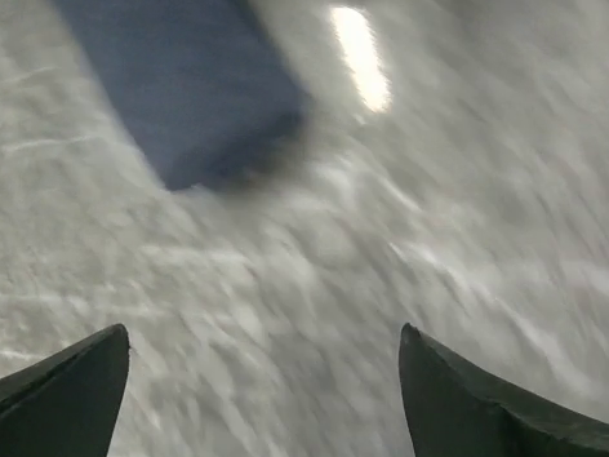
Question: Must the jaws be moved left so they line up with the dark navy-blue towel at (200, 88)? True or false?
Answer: true

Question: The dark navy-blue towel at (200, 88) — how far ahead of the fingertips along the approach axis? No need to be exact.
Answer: 9 cm

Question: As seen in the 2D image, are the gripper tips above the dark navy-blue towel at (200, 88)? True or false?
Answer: false

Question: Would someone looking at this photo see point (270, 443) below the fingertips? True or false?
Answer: true

